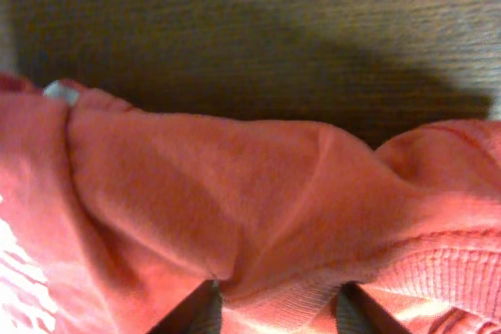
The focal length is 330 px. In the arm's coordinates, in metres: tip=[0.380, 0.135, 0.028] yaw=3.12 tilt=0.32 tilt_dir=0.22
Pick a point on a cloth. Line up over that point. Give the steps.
Cloth: pixel (143, 203)
Going straight down, the gripper lands at: (277, 297)
Error right in the picture: about -0.041 m
Error up in the picture: about 0.025 m
Picture right, in the arm's axes = (cos(yaw), sin(yaw)) = (cos(3.12), sin(3.12)) = (-1.000, 0.022)
Picture up, in the arm's axes = (-sin(yaw), cos(yaw)) = (-0.022, -1.000)
Move = error right * picture right + error up * picture up = -0.041 * (-1.000, 0.022) + 0.025 * (-0.022, -1.000) = (0.040, -0.026) m
New position = tip + move = (0.380, 0.135) + (0.040, -0.026) = (0.420, 0.109) m
Distance to move = sqrt(0.040^2 + (-0.026)^2) = 0.048 m
Already lined up (within 0.02 m)? 0.048 >= 0.02, so no
